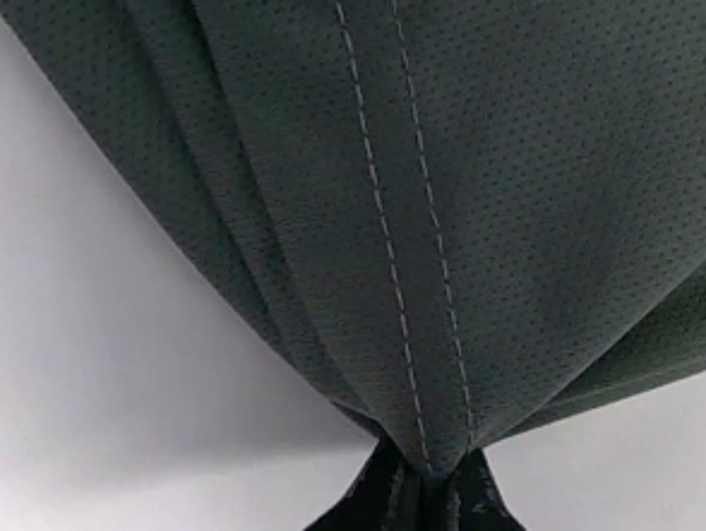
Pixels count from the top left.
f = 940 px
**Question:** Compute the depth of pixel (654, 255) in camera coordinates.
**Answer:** 131 mm

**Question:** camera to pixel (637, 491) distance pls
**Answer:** 170 mm

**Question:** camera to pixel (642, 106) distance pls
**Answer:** 124 mm

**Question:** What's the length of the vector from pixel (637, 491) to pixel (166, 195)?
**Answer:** 104 mm

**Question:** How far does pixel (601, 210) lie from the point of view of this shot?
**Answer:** 128 mm

